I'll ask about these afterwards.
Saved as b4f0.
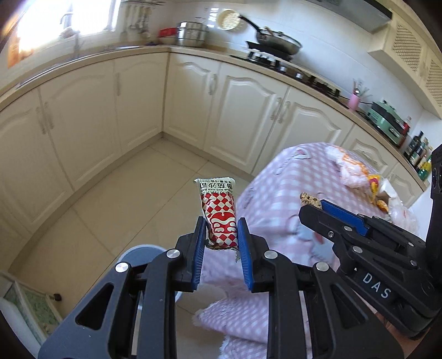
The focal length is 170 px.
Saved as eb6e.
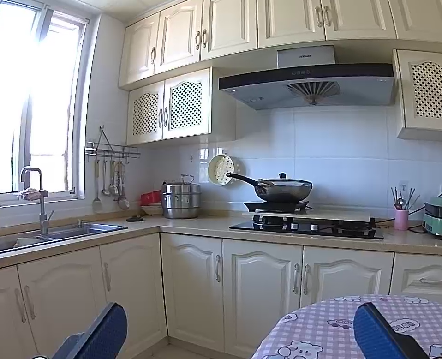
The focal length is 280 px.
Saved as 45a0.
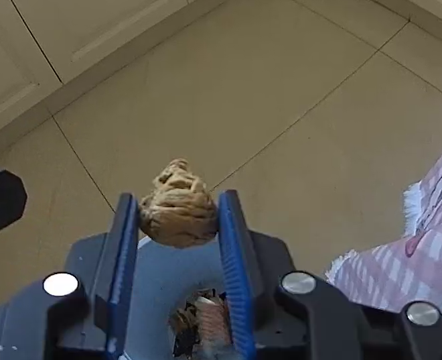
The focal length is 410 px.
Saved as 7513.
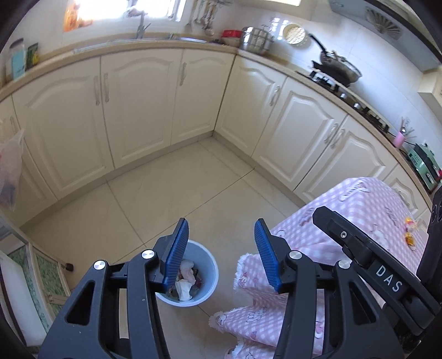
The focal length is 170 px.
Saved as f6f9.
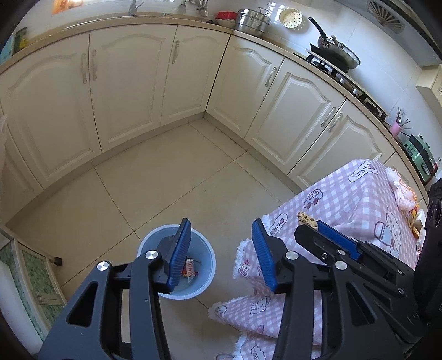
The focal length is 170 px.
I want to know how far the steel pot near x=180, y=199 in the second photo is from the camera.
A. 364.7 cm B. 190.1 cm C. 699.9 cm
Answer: B
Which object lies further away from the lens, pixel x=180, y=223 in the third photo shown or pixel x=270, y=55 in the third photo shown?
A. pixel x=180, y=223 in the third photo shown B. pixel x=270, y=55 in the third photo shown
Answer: B
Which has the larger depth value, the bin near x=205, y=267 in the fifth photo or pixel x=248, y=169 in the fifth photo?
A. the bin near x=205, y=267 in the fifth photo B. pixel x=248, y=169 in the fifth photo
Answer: B
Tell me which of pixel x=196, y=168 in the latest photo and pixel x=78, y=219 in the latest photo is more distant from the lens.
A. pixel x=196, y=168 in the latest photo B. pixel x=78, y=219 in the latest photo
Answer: A
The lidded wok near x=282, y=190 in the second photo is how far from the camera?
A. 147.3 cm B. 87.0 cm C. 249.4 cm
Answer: A
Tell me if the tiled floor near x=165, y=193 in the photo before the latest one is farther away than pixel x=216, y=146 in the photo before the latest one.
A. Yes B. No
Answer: B
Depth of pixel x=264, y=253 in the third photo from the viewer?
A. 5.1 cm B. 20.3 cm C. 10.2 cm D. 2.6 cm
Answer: C
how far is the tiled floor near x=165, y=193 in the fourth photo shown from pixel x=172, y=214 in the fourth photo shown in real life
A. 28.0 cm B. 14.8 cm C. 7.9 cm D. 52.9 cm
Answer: B
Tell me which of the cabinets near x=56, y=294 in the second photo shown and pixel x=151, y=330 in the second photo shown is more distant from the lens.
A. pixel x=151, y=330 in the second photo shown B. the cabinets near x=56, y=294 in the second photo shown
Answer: A
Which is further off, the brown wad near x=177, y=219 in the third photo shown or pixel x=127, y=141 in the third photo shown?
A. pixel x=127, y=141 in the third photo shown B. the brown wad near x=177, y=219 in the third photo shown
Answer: A
